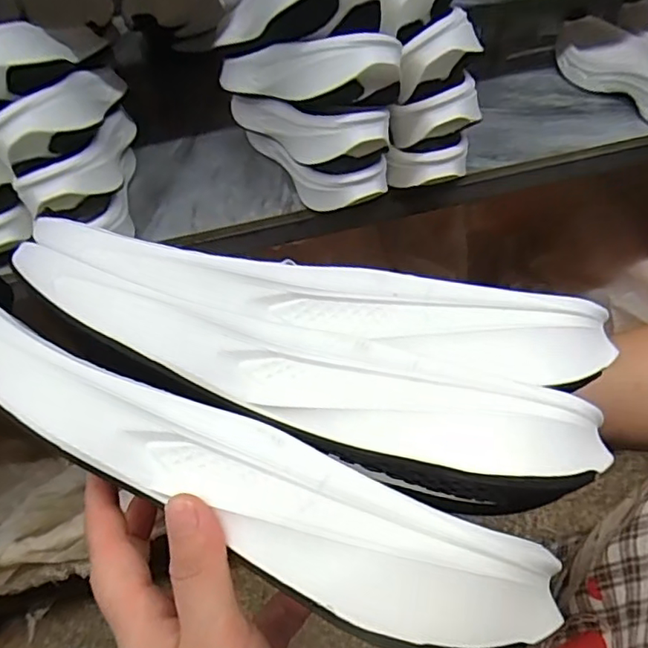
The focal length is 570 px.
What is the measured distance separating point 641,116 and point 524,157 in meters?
0.165

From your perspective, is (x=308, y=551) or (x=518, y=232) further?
(x=518, y=232)

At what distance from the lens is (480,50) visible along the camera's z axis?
0.538 meters

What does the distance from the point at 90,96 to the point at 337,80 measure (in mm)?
249

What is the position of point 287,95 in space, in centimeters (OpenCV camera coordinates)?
(-3.4, -21.3, 53.5)

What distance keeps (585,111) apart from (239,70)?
43.7 centimetres

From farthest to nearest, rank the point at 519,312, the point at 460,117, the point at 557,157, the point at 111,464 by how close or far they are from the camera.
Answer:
1. the point at 557,157
2. the point at 460,117
3. the point at 519,312
4. the point at 111,464

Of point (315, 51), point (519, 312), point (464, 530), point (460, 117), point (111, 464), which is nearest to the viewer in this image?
point (464, 530)

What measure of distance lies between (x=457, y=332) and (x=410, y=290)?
2.9 centimetres

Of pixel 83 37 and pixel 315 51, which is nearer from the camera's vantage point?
pixel 315 51

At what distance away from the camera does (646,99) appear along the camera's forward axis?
0.693m

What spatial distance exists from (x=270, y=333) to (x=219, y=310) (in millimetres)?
25

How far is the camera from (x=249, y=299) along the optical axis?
10.55 inches

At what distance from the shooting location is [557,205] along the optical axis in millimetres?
1345

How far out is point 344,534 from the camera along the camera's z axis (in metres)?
0.199

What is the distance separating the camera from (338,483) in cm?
20.8

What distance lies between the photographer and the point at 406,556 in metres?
0.191

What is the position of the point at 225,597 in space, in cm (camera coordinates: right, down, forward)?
(-3.5, 9.6, 20.3)

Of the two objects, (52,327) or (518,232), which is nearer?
(52,327)

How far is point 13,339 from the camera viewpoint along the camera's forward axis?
23.9 centimetres

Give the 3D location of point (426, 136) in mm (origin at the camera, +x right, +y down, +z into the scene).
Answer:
(101, -184, 562)

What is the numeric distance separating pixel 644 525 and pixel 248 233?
1.650 feet

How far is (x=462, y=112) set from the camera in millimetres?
541
